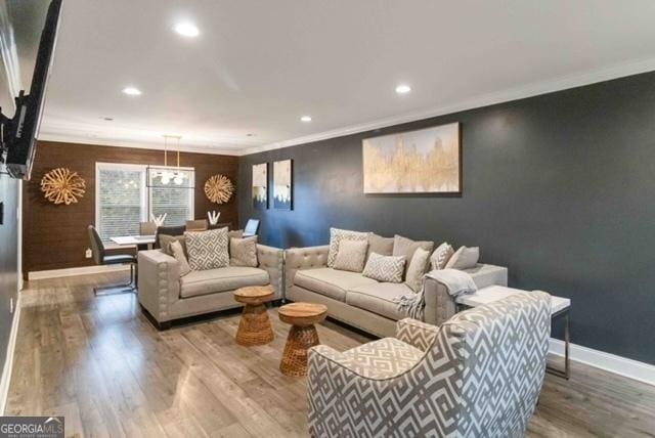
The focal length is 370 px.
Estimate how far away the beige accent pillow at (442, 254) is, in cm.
356.6
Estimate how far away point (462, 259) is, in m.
3.365
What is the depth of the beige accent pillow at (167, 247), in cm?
443.8
